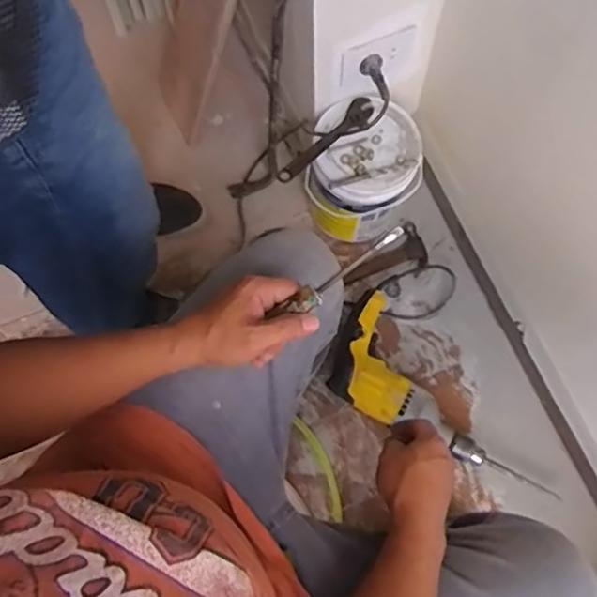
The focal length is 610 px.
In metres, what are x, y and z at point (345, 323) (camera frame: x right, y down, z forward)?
(0.082, 0.043, 1.051)

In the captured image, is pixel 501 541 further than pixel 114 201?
No

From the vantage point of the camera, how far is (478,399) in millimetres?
1038

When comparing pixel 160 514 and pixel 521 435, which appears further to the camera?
pixel 521 435

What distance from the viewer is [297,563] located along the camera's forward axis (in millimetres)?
550

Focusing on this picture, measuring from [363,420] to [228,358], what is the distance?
556 millimetres

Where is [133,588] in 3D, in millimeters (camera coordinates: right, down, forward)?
(-99, 174, 366)

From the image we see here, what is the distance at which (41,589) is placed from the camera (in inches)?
11.82

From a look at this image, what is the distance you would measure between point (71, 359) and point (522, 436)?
0.771 metres

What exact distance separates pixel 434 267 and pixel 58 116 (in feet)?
2.494

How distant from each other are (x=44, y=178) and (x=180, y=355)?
18.2 cm

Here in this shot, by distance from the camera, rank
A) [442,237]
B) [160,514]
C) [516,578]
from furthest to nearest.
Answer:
[442,237] → [516,578] → [160,514]

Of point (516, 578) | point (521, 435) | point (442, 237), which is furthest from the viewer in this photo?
point (442, 237)

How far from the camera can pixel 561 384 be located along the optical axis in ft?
3.106

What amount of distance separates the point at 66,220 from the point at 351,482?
2.172 feet

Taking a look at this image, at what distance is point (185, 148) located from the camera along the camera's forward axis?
1171mm

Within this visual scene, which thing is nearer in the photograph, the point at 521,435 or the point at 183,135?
the point at 521,435

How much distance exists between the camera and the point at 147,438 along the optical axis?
0.572 meters

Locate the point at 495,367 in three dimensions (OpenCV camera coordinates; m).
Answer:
(0.335, 0.117, 1.037)

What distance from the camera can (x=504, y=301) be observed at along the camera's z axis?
101.0 centimetres

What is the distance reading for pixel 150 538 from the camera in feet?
1.273

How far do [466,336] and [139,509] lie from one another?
76.3 cm

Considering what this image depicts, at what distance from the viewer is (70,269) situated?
69.2cm
